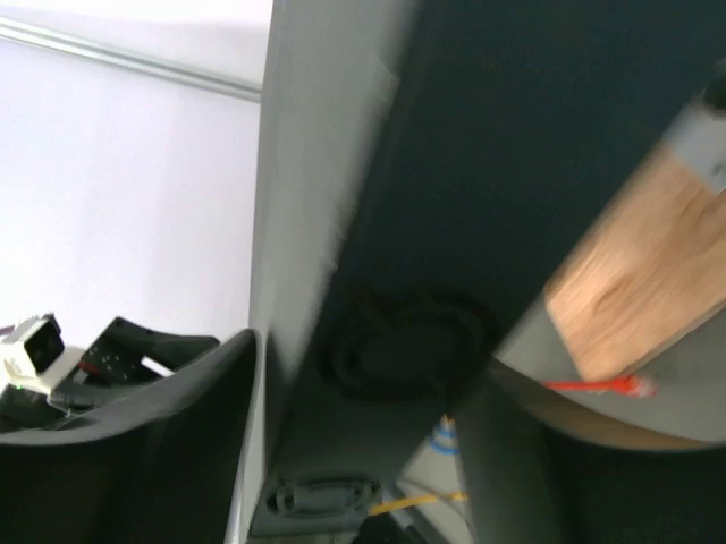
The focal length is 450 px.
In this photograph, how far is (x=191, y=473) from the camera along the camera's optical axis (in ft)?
0.29

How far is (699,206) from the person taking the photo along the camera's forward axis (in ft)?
1.02

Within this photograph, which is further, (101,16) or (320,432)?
(101,16)

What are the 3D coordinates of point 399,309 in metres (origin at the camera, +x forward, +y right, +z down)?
(0.077, 0.006, 0.006)

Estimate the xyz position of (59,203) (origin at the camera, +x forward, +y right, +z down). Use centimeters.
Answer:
(82.4, -56.9, -13.6)

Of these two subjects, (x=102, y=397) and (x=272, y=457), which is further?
(x=102, y=397)

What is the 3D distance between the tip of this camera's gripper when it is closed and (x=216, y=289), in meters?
0.83

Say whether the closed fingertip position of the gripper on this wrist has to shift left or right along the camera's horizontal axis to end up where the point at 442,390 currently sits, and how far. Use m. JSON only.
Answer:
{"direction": "right", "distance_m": 0.022}

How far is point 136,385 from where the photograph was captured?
449 millimetres

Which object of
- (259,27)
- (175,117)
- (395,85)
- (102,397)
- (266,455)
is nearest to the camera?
(395,85)

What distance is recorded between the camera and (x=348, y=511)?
15.4cm

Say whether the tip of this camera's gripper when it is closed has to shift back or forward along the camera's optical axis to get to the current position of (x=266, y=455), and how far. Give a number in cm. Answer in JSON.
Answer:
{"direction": "back", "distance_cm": 2.7}

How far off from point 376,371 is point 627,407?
348 millimetres

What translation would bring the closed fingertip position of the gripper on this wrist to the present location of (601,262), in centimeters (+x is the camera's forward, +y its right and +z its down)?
(23.5, 21.1, -3.2)

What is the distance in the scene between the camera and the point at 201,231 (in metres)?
0.91

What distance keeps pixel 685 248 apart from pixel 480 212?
1.094 feet

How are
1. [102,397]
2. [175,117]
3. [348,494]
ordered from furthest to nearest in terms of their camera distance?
1. [175,117]
2. [102,397]
3. [348,494]

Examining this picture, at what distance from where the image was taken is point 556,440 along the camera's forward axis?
6.7 centimetres

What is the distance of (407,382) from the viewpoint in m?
0.10

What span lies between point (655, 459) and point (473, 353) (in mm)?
46

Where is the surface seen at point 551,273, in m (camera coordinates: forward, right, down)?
(0.074, 0.032, 0.000)

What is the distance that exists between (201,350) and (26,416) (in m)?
0.18

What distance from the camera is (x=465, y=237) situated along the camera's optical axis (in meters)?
0.07

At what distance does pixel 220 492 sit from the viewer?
0.351 ft

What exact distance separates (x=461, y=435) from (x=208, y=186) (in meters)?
0.89

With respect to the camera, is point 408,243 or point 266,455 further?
point 266,455

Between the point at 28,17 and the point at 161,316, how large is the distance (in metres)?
0.58
